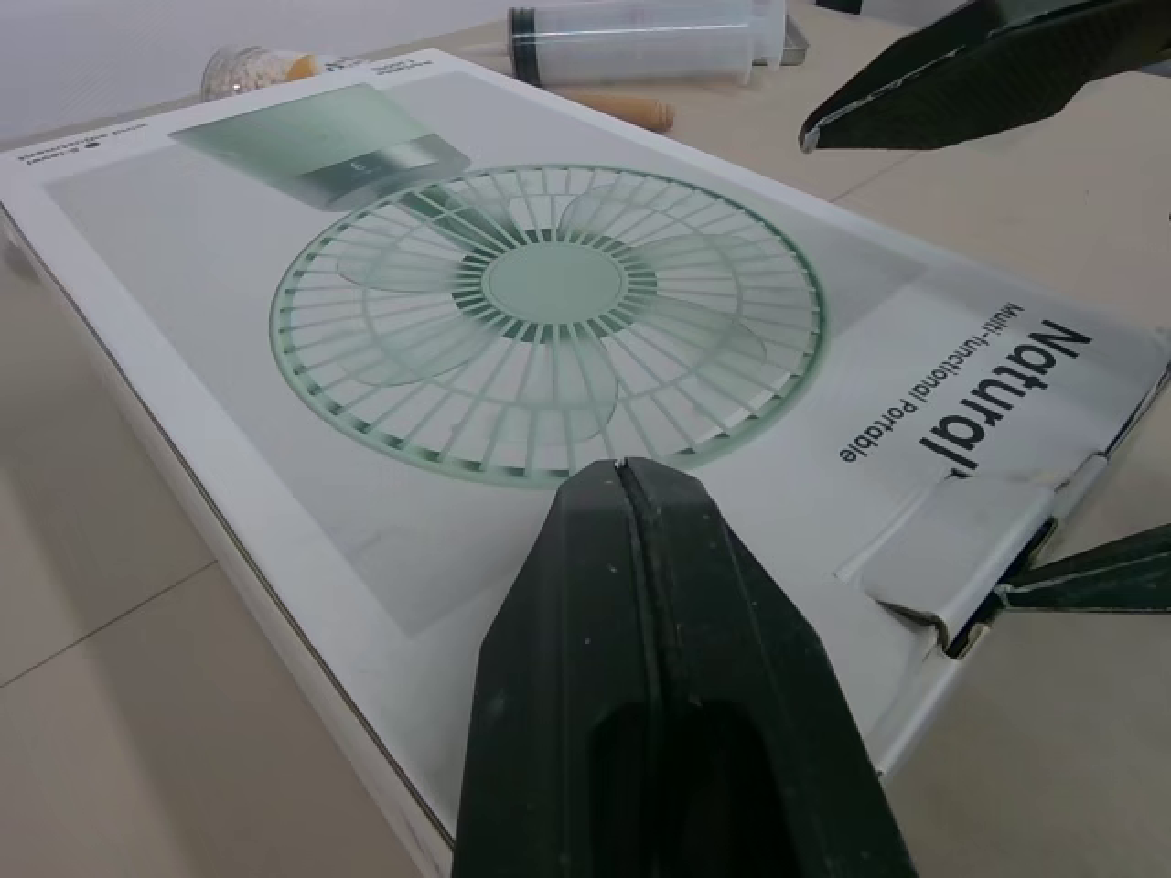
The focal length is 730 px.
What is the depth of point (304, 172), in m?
0.186
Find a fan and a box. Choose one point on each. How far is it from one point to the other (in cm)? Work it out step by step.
Fan: pixel (505, 324), depth ≈ 13.8 cm
Box: pixel (376, 297), depth ≈ 14.4 cm
Offset in the image plane ≈ 2.7 cm
Depth offset = 14.4 - 13.8 = 0.6 cm
Total distance = √(offset in the image plane² + depth offset²) = √(2.7² + 0.6²) = 2.8 cm
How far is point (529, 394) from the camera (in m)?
0.124
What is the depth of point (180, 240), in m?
0.161
